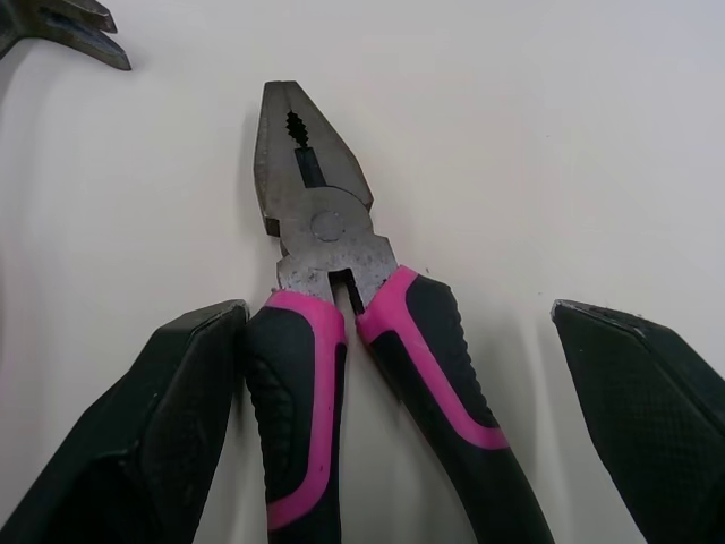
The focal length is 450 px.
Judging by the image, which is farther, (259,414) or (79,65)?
(79,65)

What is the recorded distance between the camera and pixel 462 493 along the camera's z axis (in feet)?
0.260

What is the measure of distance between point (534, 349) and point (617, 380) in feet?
0.111

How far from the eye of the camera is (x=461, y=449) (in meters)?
0.079

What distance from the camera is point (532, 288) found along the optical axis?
0.116 m

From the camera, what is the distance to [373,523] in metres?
0.090

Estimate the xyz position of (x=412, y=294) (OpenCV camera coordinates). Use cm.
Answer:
(1.0, 0.4, 9.1)

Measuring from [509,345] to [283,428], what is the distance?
0.059 m

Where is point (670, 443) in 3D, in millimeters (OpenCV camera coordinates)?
(44, 24, 63)

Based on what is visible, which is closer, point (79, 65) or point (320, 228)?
point (320, 228)

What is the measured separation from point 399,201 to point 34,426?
96 millimetres

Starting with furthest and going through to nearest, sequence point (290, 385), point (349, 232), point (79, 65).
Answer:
point (79, 65), point (349, 232), point (290, 385)

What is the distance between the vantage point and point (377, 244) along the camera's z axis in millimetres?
99

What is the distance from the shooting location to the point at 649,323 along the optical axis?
74 millimetres

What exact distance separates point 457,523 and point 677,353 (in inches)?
2.15

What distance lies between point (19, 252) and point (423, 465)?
0.102m

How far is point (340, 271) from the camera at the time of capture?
0.096 m

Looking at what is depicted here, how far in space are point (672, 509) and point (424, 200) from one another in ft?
0.279

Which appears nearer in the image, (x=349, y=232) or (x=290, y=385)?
(x=290, y=385)

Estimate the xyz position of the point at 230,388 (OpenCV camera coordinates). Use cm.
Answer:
(-2.6, 2.2, 8.7)

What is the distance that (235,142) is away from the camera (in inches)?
4.77

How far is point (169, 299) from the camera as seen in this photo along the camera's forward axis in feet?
0.336

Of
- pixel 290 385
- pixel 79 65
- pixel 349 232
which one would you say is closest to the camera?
pixel 290 385
